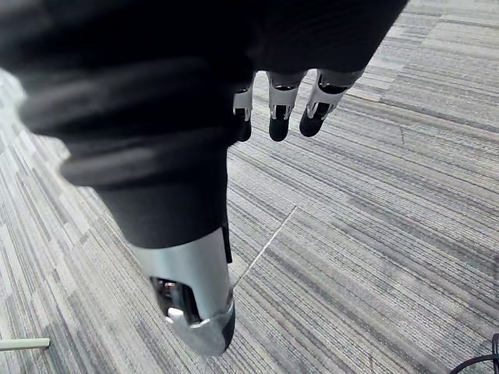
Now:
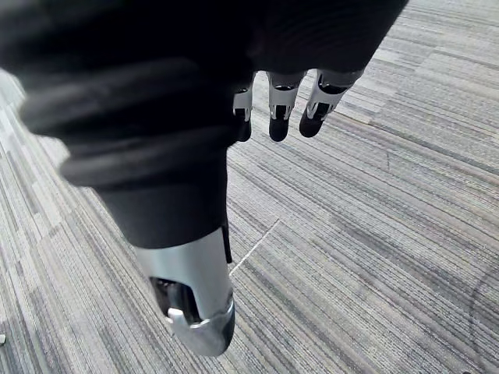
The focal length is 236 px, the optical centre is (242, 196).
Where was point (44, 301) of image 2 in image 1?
[82, 303]
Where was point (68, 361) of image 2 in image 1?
[109, 356]
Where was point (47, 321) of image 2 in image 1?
[86, 322]
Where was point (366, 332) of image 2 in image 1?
[395, 307]
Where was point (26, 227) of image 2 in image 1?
[58, 236]
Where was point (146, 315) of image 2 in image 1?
hidden
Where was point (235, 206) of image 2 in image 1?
[252, 198]
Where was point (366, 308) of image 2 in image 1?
[393, 284]
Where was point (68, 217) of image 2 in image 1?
[95, 224]
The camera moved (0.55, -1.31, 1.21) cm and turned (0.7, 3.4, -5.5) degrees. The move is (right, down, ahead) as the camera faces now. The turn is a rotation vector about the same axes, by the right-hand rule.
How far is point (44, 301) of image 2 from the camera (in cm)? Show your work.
In image 1: (82, 303)
Lens distortion: small
Corrected for the turn = (82, 303) rotated by (-0.7, -3.4, 5.5) degrees = (49, 294)
Shift in y = 294 - 301 = -7 px, too small to triangulate
Estimated depth ≈ 55.8 cm
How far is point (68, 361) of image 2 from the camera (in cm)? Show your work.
In image 1: (109, 356)
Lens distortion: small
Corrected for the turn = (109, 356) rotated by (-0.7, -3.4, 5.5) degrees = (73, 352)
Shift in y = 352 - 361 = -9 px, too small to triangulate
Estimated depth ≈ 47.4 cm
